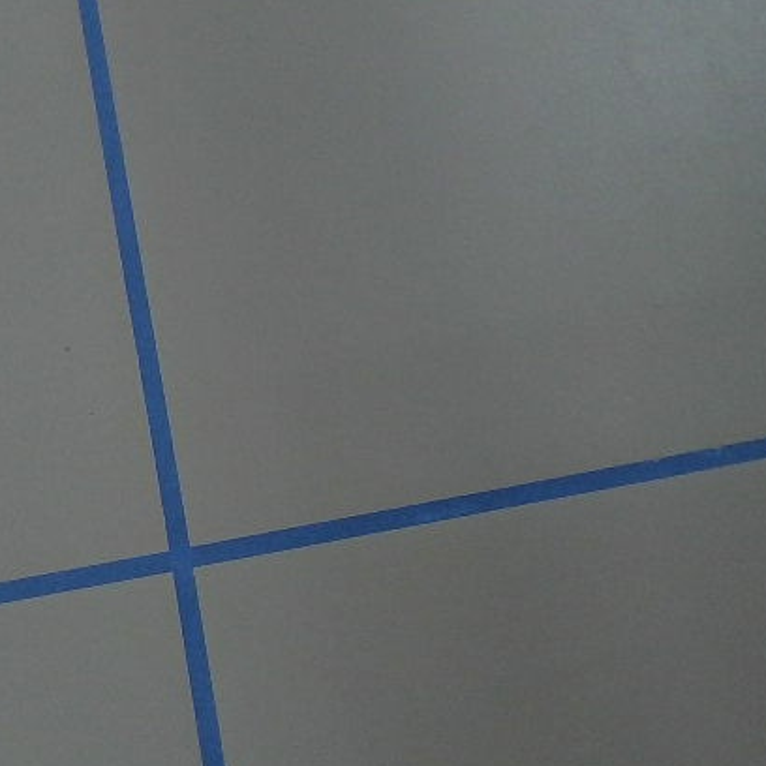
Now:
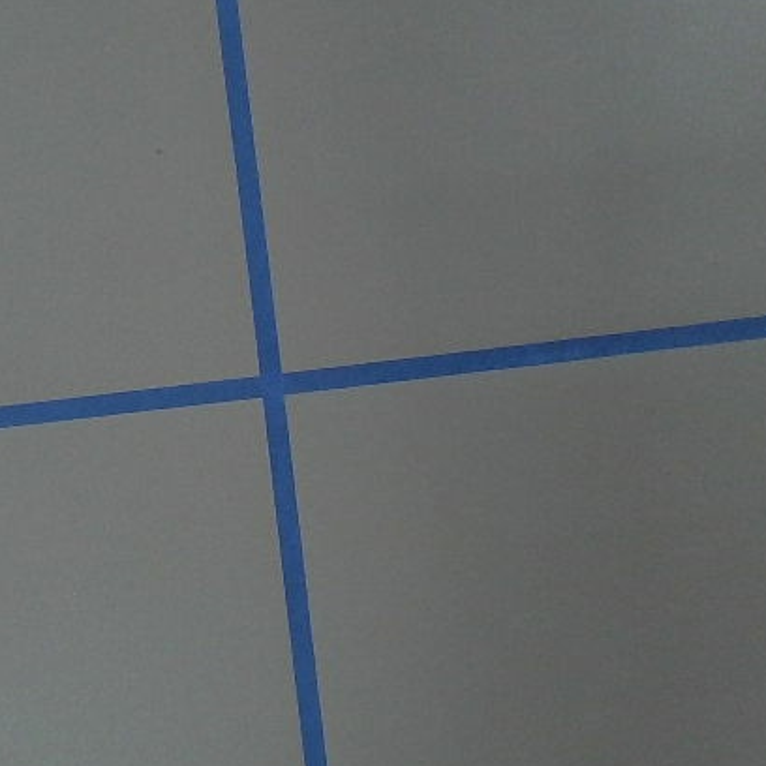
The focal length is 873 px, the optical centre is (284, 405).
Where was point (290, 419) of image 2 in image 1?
[199, 591]
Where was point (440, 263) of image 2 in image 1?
[330, 435]
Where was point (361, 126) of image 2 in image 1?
[250, 316]
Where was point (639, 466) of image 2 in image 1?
[531, 613]
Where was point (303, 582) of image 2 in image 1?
[220, 753]
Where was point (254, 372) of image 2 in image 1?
[163, 548]
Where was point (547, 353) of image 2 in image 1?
[435, 512]
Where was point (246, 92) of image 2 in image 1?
[145, 292]
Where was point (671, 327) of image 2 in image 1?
[546, 480]
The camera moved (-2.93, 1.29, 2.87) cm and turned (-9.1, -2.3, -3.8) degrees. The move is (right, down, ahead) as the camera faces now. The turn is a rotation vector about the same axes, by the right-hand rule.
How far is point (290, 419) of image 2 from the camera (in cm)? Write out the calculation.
Match in image 1: (199, 591)
Lens distortion: small
Without the rotation = (199, 591) rotated by (9.1, 2.3, 3.8) degrees = (228, 445)
Shift in x = 228 - 290 = -62 px
Pixels from centre = 228 - 284 = -56 px
Depth = (focal length × move right - pixels from centre × move ahead) / shift = (873 × (-2.93) - (-56) × 2.87) / (-62) = (-2557.89 - (-160.72)) / (-62) = -2397.17 / (-62) = 38.7 cm
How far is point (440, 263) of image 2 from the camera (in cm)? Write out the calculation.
Match in image 1: (330, 435)
Lens distortion: small
Without the rotation = (330, 435) rotated by (9.1, 2.3, 3.8) degrees = (368, 300)
Shift in x = 368 - 440 = -72 px
Pixels from centre = 368 - 284 = 84 px
Depth = (focal length × move right - pixels from centre × move ahead) / shift = (873 × (-2.93) - 84 × 2.87) / (-72) = (-2557.89 - 241.08) / (-72) = -2798.97 / (-72) = 38.9 cm
